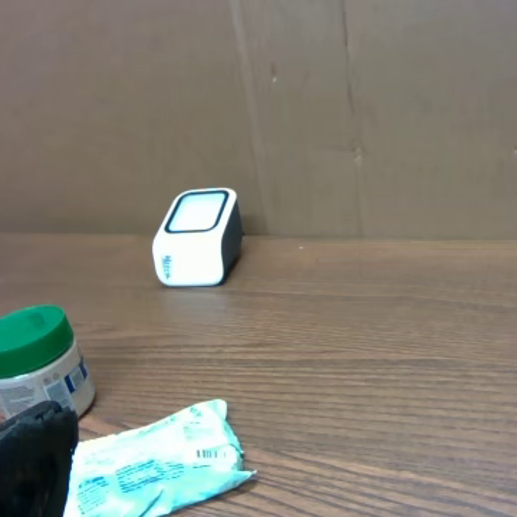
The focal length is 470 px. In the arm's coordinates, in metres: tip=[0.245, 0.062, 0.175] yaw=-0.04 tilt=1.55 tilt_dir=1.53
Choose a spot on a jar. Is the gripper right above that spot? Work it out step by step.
Jar: pixel (26, 351)
Spot straight below the gripper: below the picture
Error right in the picture ≈ -0.225 m
Error up in the picture ≈ 0.204 m
Picture right, in the arm's axes = (cos(yaw), sin(yaw)) = (cos(-0.04), sin(-0.04)) = (0.999, -0.040)
Picture up, in the arm's axes = (-sin(yaw), cos(yaw)) = (0.040, 0.999)
Move = error right * picture right + error up * picture up = -0.225 * (0.999, -0.040) + 0.204 * (0.040, 0.999) = (-0.217, 0.213) m
Target = tip + move = (0.245, 0.062) + (-0.217, 0.213) = (0.028, 0.275) m
Length of the move = sqrt((-0.217)^2 + 0.213^2) = 0.304 m
Lined up (within 0.02 m)? 0.304 >= 0.02, so no
